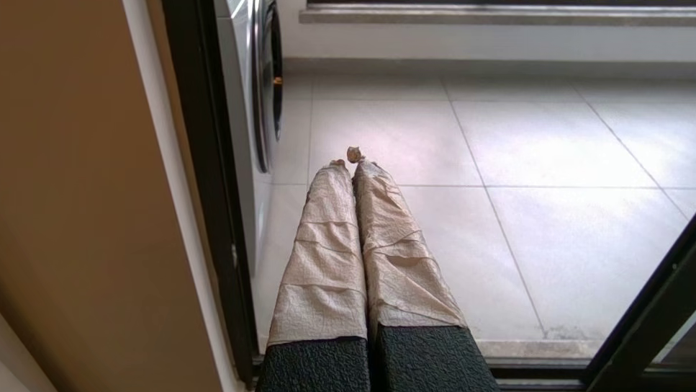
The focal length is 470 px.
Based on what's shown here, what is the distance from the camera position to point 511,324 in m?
1.190

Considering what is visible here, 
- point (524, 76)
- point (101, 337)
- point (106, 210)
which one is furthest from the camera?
point (524, 76)

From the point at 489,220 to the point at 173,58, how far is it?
116.0 centimetres

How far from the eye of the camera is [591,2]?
1998 mm

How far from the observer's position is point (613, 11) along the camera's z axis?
1964mm

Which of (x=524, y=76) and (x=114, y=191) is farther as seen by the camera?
(x=524, y=76)

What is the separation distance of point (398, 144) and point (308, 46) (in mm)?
633

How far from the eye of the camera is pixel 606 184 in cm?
159.6

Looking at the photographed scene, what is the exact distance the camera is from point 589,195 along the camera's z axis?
5.089 ft

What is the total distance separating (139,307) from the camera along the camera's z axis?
59.2 cm

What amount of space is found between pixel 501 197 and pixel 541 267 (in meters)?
0.285

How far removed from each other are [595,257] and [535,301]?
0.258 meters

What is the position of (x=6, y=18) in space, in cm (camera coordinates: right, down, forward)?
(-27.8, -14.5, 35.7)

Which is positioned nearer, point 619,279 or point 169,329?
point 169,329

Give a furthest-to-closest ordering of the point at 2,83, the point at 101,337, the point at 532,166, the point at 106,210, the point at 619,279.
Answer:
the point at 532,166
the point at 619,279
the point at 101,337
the point at 106,210
the point at 2,83

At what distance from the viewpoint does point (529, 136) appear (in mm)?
1766

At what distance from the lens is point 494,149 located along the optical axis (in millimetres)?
1701

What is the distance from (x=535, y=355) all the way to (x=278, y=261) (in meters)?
0.684

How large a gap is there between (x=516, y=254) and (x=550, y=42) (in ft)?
3.587

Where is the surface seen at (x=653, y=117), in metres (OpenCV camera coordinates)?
(1.180, -0.304, 1.899)

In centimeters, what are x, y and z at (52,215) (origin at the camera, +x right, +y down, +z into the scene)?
(-32.1, 2.1, 48.2)

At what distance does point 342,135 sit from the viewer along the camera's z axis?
5.682 feet
